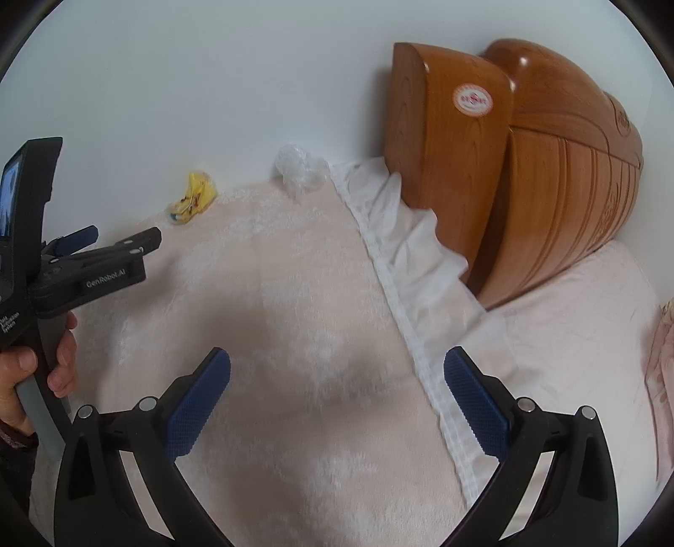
Give me the depth of the point at (549, 298). Give it in metres. Use a full sentence.
=> The camera's distance to the point at (549, 298) comes out to 0.563 metres.
Which of the point at (448, 345) and the point at (405, 221) is at the front, depth-wise? Use a full sentence.
=> Weighing the point at (448, 345) against the point at (405, 221) for camera distance, the nearer is the point at (448, 345).
i need the depth for the point at (494, 88)
Give it in metres. Use a full sentence.
=> The point at (494, 88) lies at roughly 0.208 metres from the camera.
